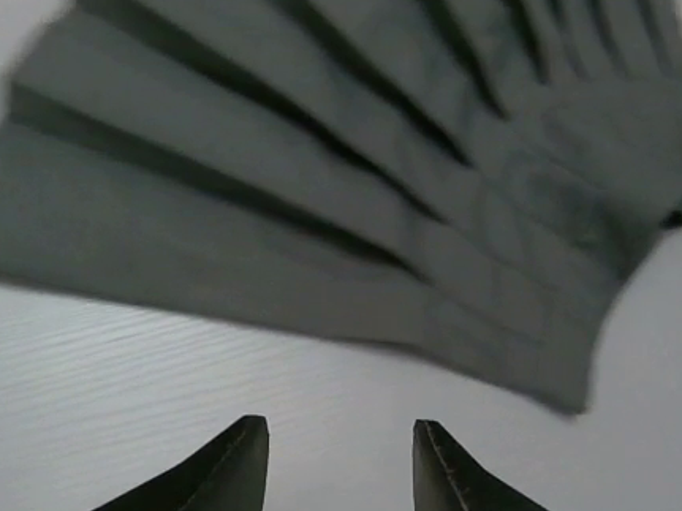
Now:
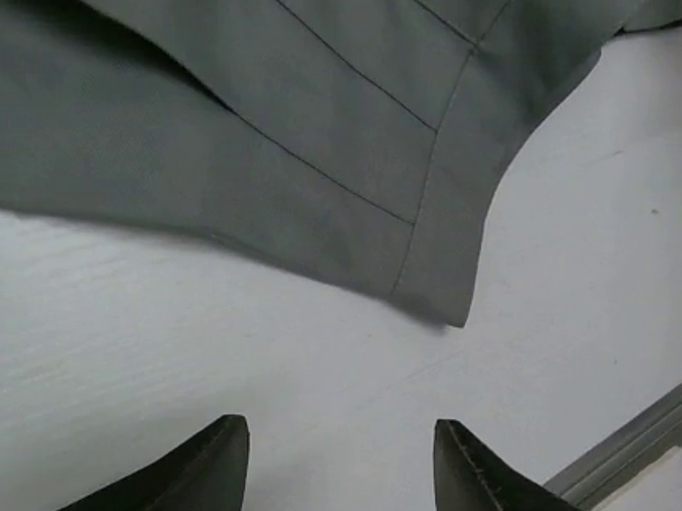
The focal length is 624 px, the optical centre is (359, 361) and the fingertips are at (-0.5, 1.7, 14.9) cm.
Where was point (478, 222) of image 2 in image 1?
[587, 344]
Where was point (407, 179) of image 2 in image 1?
[536, 319]
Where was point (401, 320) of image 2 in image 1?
[541, 410]
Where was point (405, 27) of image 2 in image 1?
[528, 234]
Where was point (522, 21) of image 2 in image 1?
[605, 222]
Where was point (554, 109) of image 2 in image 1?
[633, 272]
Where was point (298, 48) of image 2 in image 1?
[465, 250]
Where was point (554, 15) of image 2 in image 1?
[623, 216]
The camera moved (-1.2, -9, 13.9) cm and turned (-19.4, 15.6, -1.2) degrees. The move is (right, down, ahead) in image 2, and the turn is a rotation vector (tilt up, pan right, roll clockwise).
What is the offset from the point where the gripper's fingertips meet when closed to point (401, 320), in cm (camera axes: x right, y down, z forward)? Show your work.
In image 1: (541, 410)
Lens distortion: small
With the camera's turn undone = (541, 410) rotated by (19.4, -15.6, 1.2) degrees = (369, 198)
Shift in y = 198 − 320 = -122 px
Pixels from centre = 198 − 361 = -163 px
Depth = (focal length × move down − pixels from centre × move ahead) / shift = (624 × (-9) − (-163) × 13.9) / (-122) = (-5616 − (-2265.7)) / (-122) = -3350.3 / (-122) = 27.5 cm
Right of the camera = (x − centre x) × depth / focal length = (401 − 359) × 27.5 / 624 = 1.9 cm
Down from the camera = (y − centre y) × depth / focal length = (320 − 361) × 27.5 / 624 = -1.8 cm
From the fingertips = (right, down, depth) − fingertips = (1.9, -1.8, 27.5) − (-0.5, 1.7, 14.9) = (2.4, -3.5, 12.6) cm
Between the fingers? no
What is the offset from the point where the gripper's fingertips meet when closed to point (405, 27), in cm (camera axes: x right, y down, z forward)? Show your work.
In image 1: (528, 234)
Lens distortion: small
With the camera's turn undone = (528, 234) rotated by (19.4, -15.6, 1.2) degrees = (369, -1)
Shift in x = 369 − 405 = -36 px
Pixels from centre = 369 − 359 = 10 px
Depth = (focal length × move right − pixels from centre × move ahead) / shift = (624 × (-1.2) − 10 × 13.9) / (-36) = (-748.8 − 139) / (-36) = -887.8 / (-36) = 24.7 cm
Right of the camera ≈ 1.8 cm
Down from the camera ≈ -13.4 cm
From the fingertips = (right, down, depth) − fingertips = (1.8, -13.4, 24.7) − (-0.5, 1.7, 14.9) = (2.3, -15.1, 9.8) cm
Between the fingers? no
